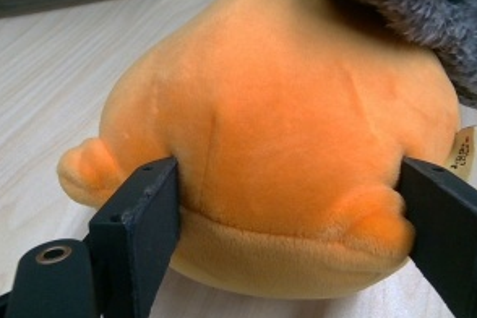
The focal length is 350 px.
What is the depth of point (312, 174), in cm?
7.9
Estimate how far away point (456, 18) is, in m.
0.09
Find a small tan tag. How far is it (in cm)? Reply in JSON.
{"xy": [463, 153], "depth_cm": 9.7}
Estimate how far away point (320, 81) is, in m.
0.08
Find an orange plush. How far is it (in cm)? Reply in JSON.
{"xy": [287, 99], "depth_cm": 8.0}
